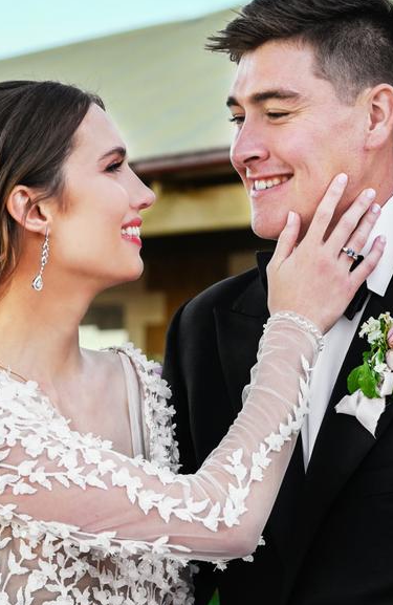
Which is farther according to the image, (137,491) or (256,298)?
(256,298)

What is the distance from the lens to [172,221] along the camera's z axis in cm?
997

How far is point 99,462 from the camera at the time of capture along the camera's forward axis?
2.41 m

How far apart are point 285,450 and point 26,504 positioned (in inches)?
21.0

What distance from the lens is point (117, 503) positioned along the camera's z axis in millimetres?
2358

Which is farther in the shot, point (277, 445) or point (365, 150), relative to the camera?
point (365, 150)

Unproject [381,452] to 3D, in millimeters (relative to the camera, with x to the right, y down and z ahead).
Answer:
(392, 316, 2513)

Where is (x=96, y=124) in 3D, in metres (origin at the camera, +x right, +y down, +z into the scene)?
(-0.23, -0.40, 2.76)

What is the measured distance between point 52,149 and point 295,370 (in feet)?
2.42

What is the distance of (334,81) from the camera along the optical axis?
286cm

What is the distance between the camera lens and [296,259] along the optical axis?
8.48 feet

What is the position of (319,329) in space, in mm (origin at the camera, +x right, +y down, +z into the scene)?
(257, 57, 2512)

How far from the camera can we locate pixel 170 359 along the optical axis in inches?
124

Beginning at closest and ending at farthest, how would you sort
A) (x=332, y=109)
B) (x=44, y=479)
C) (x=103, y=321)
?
(x=44, y=479) → (x=332, y=109) → (x=103, y=321)

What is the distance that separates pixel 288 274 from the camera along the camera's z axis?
2568mm

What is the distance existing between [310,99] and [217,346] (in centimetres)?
63

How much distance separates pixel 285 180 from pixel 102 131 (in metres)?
0.44

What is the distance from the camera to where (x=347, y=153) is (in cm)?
283

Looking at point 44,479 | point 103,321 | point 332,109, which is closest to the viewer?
point 44,479

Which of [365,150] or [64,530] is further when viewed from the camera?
[365,150]

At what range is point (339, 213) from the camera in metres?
2.89

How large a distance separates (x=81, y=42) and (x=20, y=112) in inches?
496

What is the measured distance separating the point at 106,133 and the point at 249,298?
1.80 ft
